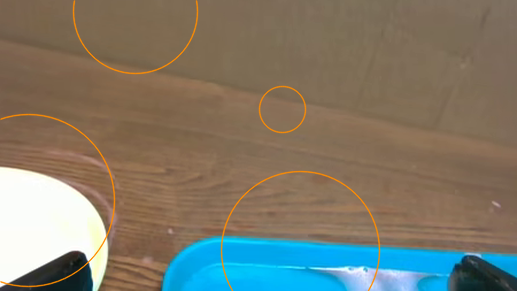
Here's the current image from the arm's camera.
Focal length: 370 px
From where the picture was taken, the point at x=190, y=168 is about 40.8 cm away.
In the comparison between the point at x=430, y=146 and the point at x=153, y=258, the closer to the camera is the point at x=153, y=258.
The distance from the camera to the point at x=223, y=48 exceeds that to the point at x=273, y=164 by 15.3 cm.
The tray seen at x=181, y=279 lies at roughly 27.6 cm from the camera.
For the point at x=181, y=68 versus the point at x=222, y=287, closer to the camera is the point at x=222, y=287.
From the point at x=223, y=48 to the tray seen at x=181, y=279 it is 40.9 cm.
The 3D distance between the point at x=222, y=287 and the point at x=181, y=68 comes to 41.9 cm.
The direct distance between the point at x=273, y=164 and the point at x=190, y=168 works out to 10.0 cm.
